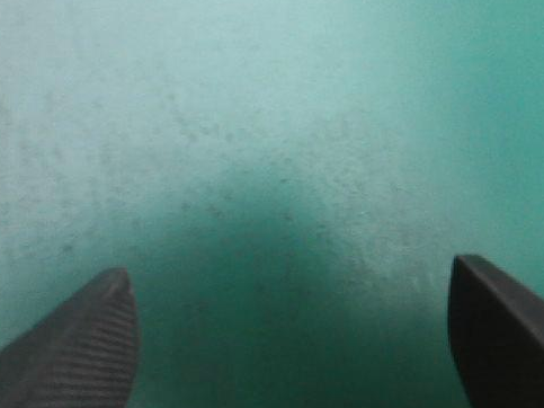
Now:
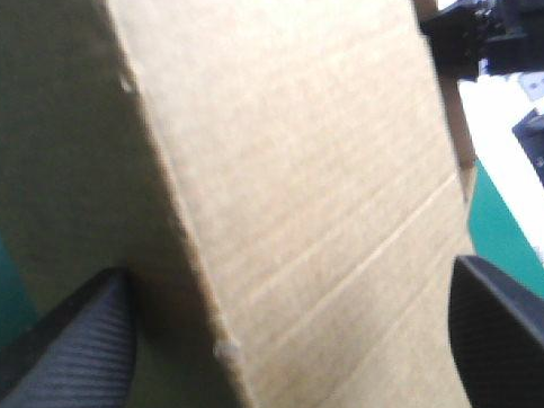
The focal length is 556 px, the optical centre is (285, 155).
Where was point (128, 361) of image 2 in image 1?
on the gripper
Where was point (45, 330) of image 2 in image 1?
on the gripper
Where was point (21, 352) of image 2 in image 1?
on the gripper
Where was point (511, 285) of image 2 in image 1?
on the gripper
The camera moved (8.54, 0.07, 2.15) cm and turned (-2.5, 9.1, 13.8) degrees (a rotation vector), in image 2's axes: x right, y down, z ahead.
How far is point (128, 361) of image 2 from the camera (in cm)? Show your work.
In image 1: it moves with the camera, so can't triangulate
Depth ≈ 11.3 cm
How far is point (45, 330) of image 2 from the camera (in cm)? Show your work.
In image 1: it moves with the camera, so can't triangulate
Depth ≈ 9.0 cm
